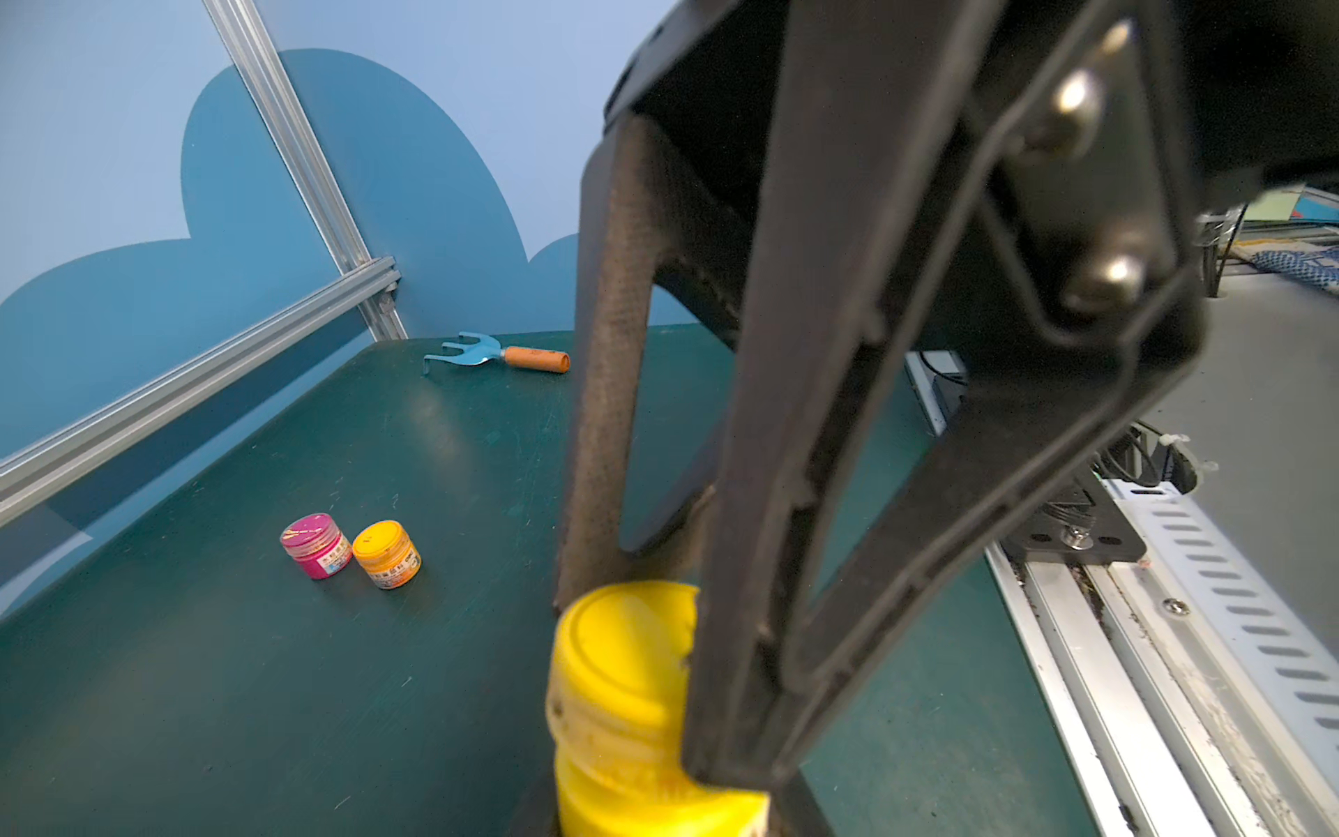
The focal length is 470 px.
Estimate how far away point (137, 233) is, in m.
0.431
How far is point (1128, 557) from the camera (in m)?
0.270
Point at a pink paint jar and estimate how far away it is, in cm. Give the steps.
Pixel: (314, 538)
Edge pixels: (298, 520), (335, 572)
Span in the image = √((335 - 298)² + (572 - 520)²) = 64 px
Real span ≈ 4.3 cm
Distance from the camera = focal length · real span / span in the image = 470 · 4.3 / 64 = 31.6 cm
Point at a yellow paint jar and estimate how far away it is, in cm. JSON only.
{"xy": [616, 702], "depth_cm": 6.3}
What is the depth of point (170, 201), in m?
0.453
